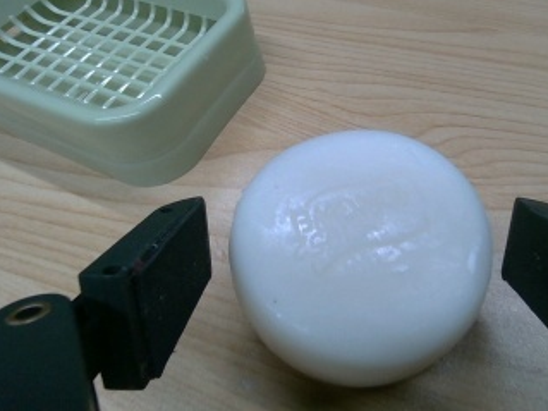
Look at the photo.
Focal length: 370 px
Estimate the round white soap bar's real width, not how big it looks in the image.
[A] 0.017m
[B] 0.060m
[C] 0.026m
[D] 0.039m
[B]
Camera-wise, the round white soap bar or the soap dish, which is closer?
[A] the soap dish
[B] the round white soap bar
[B]
